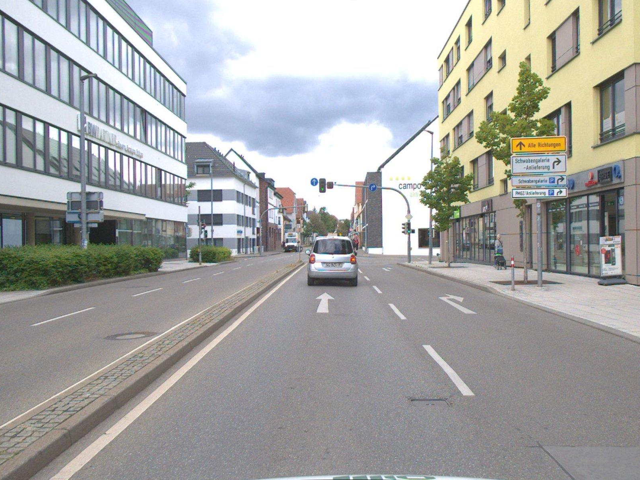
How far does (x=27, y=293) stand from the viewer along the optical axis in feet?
70.2

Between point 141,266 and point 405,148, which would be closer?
point 141,266

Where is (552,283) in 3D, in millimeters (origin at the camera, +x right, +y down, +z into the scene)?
(7970, 1412, 21800)

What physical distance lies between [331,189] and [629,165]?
31319mm

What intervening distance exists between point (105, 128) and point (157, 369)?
3419 cm

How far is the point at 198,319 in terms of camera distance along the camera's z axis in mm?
11399

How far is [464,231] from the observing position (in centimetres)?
4507

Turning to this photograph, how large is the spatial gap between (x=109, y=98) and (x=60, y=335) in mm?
31458

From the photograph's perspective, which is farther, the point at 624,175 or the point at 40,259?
the point at 40,259

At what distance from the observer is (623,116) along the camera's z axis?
64.0 feet

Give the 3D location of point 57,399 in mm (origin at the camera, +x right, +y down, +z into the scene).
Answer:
(-2324, 1346, 5852)

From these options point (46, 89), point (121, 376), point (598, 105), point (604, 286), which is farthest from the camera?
point (46, 89)

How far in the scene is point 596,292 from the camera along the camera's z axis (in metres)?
17.9

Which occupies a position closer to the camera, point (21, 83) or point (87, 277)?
point (87, 277)

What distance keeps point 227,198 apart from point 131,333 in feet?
222

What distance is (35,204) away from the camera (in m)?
26.2

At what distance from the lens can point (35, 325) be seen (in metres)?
12.7

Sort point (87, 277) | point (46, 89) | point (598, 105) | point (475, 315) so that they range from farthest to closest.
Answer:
point (46, 89), point (87, 277), point (598, 105), point (475, 315)

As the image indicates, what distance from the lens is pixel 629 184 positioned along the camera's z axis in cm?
1859

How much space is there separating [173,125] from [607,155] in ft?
136

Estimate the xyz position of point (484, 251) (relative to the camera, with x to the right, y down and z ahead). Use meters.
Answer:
(9.75, 0.62, 37.90)

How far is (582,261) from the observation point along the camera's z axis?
2388cm

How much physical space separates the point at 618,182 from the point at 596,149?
7.35ft
